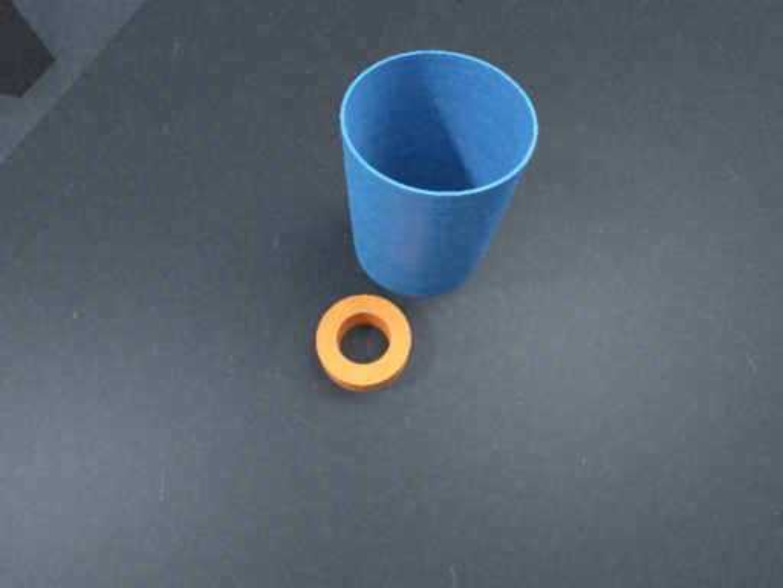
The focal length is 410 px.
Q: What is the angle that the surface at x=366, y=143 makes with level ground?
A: ~90 degrees
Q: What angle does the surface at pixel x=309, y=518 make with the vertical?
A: ~90 degrees
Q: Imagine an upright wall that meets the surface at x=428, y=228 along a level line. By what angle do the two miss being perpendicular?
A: ~90 degrees
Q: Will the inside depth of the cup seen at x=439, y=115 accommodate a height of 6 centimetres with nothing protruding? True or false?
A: True
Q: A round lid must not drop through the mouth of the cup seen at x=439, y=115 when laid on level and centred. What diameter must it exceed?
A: ~9 centimetres
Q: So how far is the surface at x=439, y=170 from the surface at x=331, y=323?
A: ~13 centimetres
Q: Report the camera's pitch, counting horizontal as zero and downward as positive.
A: ~65 degrees
